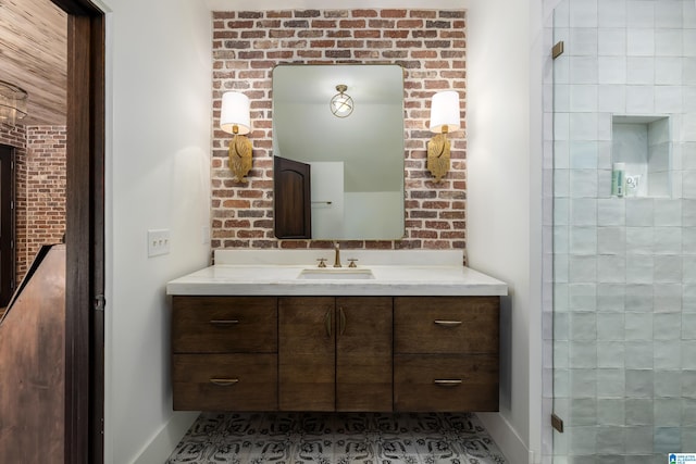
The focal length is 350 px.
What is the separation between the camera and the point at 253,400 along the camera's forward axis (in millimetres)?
1770

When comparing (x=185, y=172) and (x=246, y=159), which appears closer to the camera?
(x=185, y=172)

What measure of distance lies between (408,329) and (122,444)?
1.33m

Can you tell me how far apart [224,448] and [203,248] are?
3.92ft

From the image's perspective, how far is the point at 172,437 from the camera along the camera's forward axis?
73.2 inches

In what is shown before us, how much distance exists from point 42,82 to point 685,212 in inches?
118

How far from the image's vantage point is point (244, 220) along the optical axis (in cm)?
252

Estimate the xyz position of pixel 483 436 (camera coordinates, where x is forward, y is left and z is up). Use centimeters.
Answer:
(201, -77, -116)

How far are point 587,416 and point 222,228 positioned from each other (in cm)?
231

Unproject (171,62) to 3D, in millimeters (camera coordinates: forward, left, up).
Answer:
(1892, 945, 908)

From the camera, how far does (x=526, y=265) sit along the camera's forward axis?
1.64 metres

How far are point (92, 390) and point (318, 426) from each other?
3.95 ft

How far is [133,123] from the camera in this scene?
154 centimetres

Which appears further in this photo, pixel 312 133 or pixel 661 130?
pixel 312 133

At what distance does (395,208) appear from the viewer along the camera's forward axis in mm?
2471

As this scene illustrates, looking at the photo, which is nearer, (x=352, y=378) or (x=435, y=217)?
(x=352, y=378)

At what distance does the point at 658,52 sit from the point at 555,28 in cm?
40

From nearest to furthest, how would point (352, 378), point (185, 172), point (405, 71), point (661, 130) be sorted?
point (661, 130) < point (352, 378) < point (185, 172) < point (405, 71)

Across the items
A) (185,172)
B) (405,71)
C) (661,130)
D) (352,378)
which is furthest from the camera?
(405,71)

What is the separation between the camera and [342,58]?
8.11 feet

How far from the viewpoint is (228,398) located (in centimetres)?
177

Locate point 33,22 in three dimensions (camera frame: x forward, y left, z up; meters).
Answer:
(1.66, 1.48, 0.99)

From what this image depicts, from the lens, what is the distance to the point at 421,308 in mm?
1777
